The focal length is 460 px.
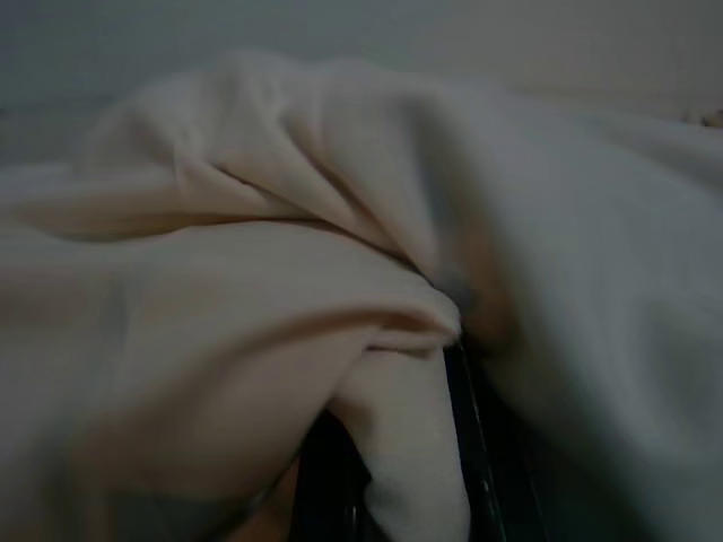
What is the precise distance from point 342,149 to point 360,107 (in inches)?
0.50

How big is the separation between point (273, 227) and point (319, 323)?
0.031m

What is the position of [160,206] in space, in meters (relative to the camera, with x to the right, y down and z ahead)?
(-0.042, -0.013, 0.095)

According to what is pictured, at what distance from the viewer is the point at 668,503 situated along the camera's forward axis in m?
0.067

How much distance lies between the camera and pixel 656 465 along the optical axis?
67 millimetres

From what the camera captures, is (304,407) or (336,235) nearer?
(304,407)

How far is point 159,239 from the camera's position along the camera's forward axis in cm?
9.0

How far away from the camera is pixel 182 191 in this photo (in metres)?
0.093

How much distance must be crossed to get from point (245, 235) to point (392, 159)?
0.031 meters

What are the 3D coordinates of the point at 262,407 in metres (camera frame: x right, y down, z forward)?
(-0.014, 0.019, 0.062)

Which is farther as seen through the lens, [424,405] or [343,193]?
[343,193]

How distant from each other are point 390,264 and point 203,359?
3.4 centimetres

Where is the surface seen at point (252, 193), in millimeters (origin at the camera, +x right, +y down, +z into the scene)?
(-22, -15, 90)

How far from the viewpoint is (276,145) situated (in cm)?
9.0

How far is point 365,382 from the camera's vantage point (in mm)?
63

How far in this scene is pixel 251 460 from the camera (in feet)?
0.207

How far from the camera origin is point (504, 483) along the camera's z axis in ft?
0.202

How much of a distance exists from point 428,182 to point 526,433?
4.4 cm

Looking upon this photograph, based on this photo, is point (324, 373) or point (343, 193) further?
point (343, 193)

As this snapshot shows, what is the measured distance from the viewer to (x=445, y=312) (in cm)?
7.1
